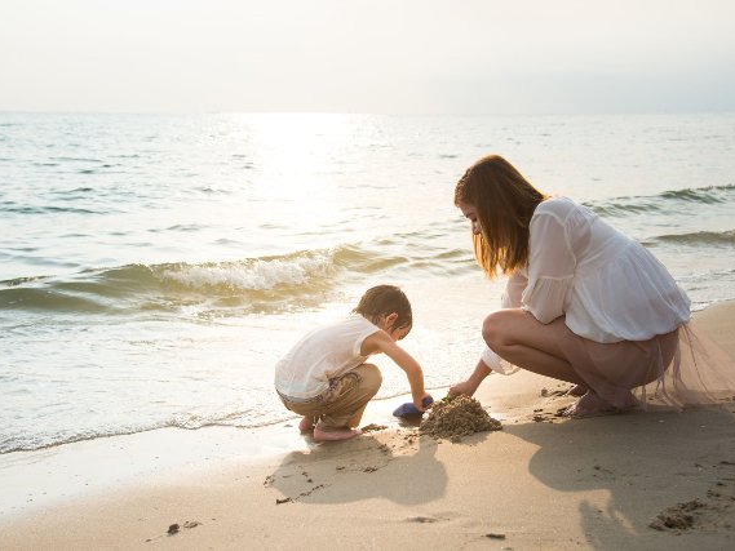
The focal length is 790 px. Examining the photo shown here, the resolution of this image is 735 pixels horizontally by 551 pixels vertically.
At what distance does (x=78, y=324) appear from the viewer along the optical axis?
7416 mm

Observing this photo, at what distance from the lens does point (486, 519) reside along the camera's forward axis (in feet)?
9.23

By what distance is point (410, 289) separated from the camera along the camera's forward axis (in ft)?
30.1

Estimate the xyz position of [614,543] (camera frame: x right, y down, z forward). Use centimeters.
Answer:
(77, 84, 249)

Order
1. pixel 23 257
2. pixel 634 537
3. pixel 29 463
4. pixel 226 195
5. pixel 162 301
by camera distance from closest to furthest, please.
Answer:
pixel 634 537 → pixel 29 463 → pixel 162 301 → pixel 23 257 → pixel 226 195

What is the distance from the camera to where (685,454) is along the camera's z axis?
320cm

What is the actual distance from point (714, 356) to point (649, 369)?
458 mm

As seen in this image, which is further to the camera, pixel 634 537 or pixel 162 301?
pixel 162 301

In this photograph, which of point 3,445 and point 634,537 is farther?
point 3,445

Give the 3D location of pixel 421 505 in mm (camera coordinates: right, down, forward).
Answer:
(207, 876, 3028)

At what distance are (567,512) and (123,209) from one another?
14712 mm

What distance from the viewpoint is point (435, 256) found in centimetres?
1115

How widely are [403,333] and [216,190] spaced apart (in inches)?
665

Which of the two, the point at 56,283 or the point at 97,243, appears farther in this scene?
the point at 97,243

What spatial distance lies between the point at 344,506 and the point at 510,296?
1638 mm

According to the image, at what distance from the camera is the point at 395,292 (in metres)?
4.30

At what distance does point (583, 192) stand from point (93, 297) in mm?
14062

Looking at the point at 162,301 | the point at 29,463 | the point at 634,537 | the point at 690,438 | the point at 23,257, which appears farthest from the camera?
the point at 23,257

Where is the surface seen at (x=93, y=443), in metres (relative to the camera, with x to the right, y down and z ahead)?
(-1.53, 0.94, 4.42)

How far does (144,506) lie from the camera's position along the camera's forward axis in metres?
3.40

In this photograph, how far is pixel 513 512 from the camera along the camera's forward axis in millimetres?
2831

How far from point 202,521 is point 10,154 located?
29.8 metres

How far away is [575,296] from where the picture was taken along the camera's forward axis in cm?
370
